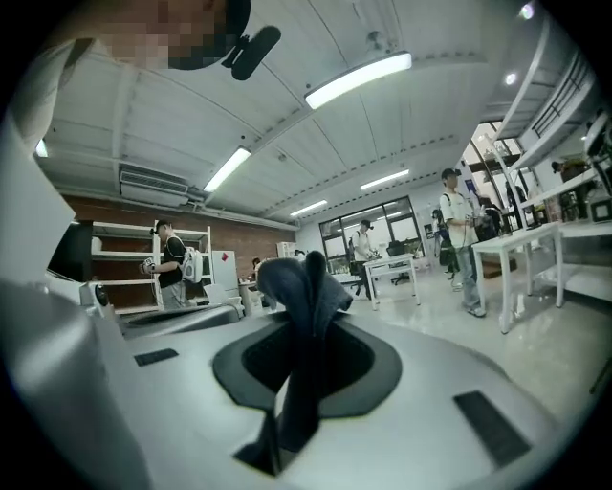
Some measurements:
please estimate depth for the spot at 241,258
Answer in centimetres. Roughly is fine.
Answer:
Around 389 centimetres.
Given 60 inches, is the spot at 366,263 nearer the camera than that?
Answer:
No.
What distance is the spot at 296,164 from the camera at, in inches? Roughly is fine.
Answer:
Around 107 inches.
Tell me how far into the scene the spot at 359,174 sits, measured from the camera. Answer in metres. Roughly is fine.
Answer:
Around 3.14 metres.
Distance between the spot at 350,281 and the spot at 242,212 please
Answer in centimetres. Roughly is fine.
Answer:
Around 447 centimetres.
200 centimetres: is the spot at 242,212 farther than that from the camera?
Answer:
Yes.
